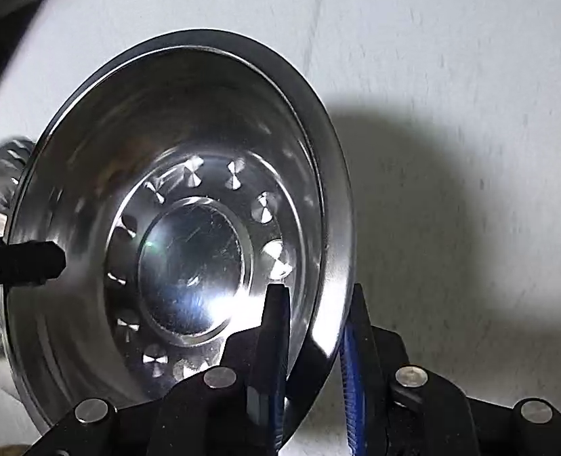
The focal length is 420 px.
What is the Euclidean distance between the surface at (34, 360) and the surface at (486, 230), in inches? Answer in JSON. Answer: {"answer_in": 8.7}
closest to cam between the surface at (423, 359) and the surface at (284, 30)? Answer in JSON. Answer: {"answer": "surface at (423, 359)"}
Which object has the greater depth, the surface at (486, 230) or the surface at (365, 112)? Answer in JSON. Answer: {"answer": "surface at (365, 112)"}
The surface at (34, 360): more than 14 inches from the lens or not? Answer in JSON. Answer: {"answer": false}
